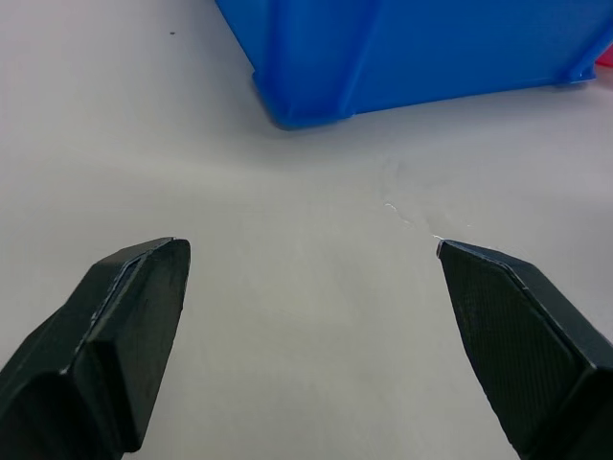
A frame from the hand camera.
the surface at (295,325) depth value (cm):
14.4
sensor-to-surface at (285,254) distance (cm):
16.4
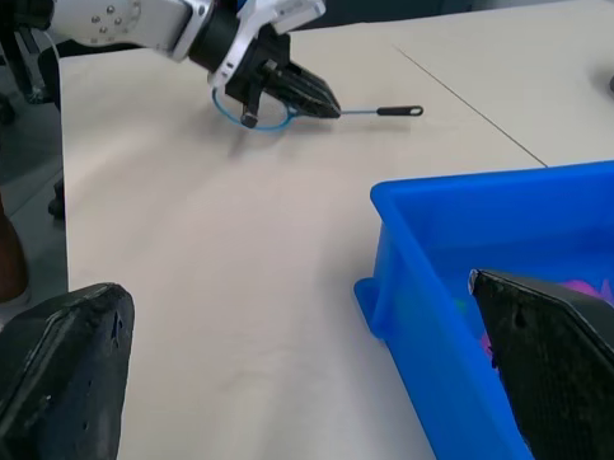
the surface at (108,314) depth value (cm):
8.0
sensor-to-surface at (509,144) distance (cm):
46.3
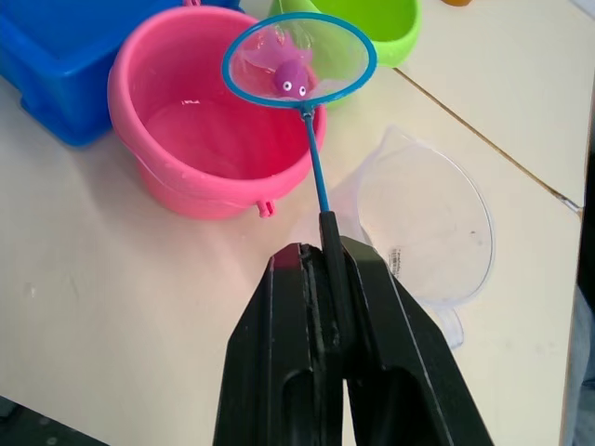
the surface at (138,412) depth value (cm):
20.2
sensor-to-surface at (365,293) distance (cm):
6.6
